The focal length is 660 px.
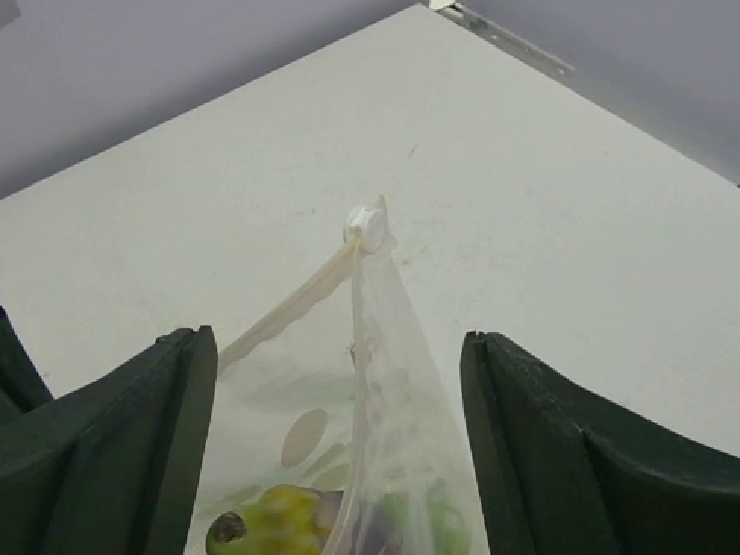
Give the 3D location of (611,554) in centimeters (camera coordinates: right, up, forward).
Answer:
(2.5, -2.9, 7.0)

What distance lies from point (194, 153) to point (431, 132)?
0.227 meters

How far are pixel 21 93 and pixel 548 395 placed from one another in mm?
591

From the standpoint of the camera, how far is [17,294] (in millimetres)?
510

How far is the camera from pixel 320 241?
0.546m

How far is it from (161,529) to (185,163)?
0.539 meters

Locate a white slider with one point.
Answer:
(367, 220)

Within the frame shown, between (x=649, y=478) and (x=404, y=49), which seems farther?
(x=404, y=49)

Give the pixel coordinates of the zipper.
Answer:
(296, 305)

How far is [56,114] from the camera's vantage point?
59.3 cm

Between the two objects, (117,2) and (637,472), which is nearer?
(637,472)

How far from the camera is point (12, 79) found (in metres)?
0.546

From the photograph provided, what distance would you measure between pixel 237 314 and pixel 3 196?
0.286m

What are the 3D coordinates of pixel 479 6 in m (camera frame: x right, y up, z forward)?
(0.132, 0.326, 0.785)

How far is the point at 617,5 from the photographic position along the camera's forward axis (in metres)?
0.644

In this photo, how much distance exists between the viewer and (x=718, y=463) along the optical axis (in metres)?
0.079

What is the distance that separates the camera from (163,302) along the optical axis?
506mm

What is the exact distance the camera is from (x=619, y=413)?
0.097 metres
